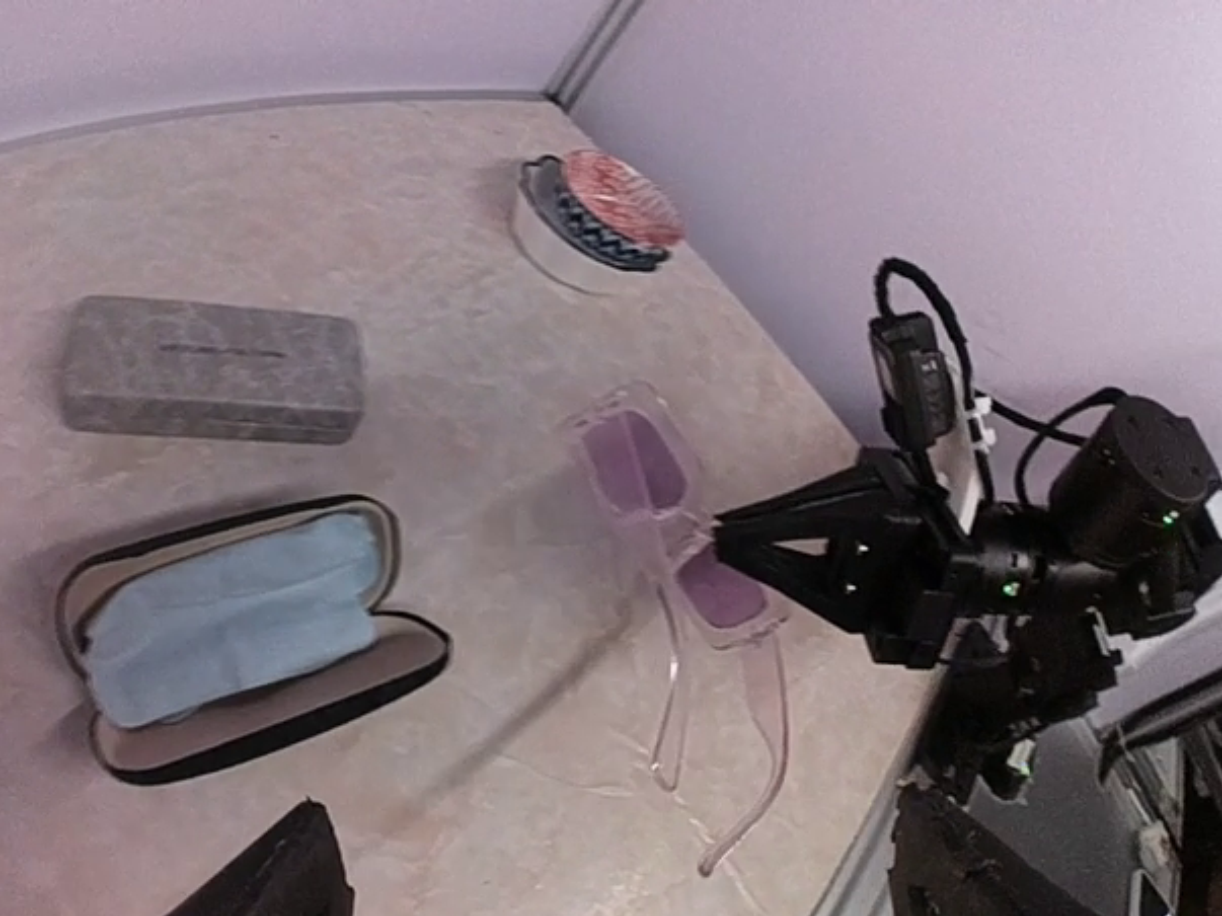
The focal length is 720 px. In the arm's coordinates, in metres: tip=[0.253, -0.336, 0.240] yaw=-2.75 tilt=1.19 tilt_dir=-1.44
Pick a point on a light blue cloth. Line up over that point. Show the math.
Light blue cloth: at (246, 617)
Spot straight below the gripper: (328, 900)
Gap right in the image ≈ -0.058 m
Gap up in the image ≈ 0.115 m
Image right, in the arm's axes = (cos(yaw), sin(yaw)) = (cos(-2.75), sin(-2.75)) = (-0.924, -0.382)
Image up, in the arm's axes = (-sin(yaw), cos(yaw)) = (0.382, -0.924)
Move = gap right × image right + gap up × image up = -0.058 × (-0.924, -0.382) + 0.115 × (0.382, -0.924) = (0.098, -0.084) m
New position = tip + move = (0.253, -0.336) + (0.098, -0.084) = (0.351, -0.420) m
Distance to move = √(0.098² + (-0.084)²) = 0.129 m
Lined up before the move (within 0.02 m)? 0.129 ≥ 0.02, so no
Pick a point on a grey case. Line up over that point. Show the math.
Grey case: at (150, 365)
Spot straight below the gripper: (328, 900)
Gap right in the image ≈ -0.142 m
Gap up in the image ≈ 0.212 m
Image right, in the arm's axes = (cos(yaw), sin(yaw)) = (cos(-2.75), sin(-2.75)) = (-0.924, -0.382)
Image up, in the arm's axes = (-sin(yaw), cos(yaw)) = (0.382, -0.924)
Move = gap right × image right + gap up × image up = -0.142 × (-0.924, -0.382) + 0.212 × (0.382, -0.924) = (0.212, -0.142) m
New position = tip + move = (0.253, -0.336) + (0.212, -0.142) = (0.465, -0.478) m
Distance to move = √(0.212² + (-0.142)²) = 0.255 m
Lined up before the move (within 0.02 m)? 0.255 ≥ 0.02, so no
